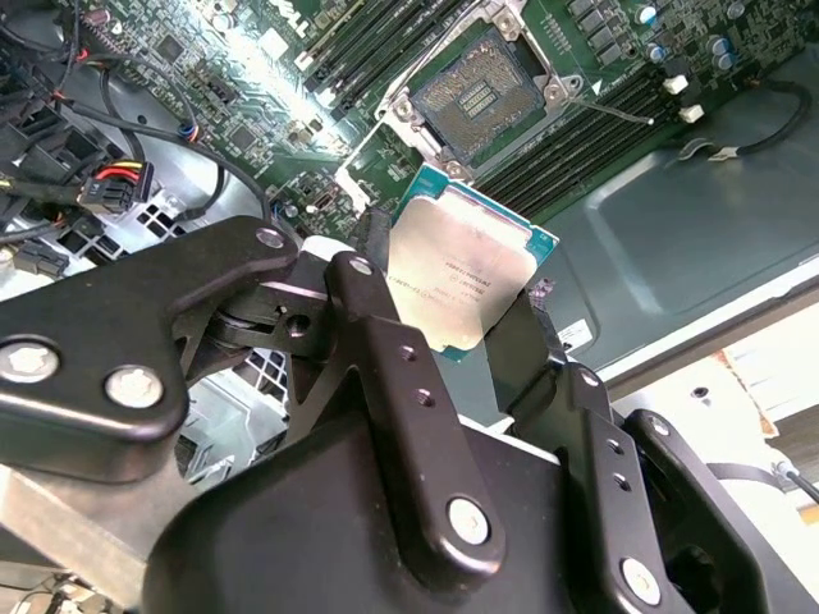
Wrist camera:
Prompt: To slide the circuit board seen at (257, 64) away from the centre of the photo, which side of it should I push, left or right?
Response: right

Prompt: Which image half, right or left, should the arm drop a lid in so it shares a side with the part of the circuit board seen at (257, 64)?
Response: left

